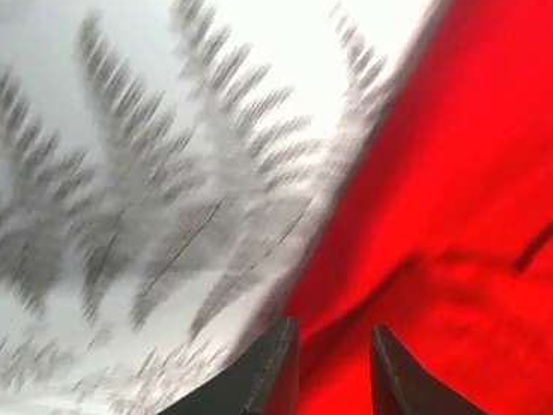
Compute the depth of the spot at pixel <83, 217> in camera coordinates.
133 mm

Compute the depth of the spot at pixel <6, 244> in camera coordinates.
130 mm

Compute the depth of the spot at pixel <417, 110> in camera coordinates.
143 mm

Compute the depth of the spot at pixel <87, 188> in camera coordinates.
129 mm

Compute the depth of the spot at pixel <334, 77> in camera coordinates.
134 mm

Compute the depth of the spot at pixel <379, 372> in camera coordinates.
108 mm

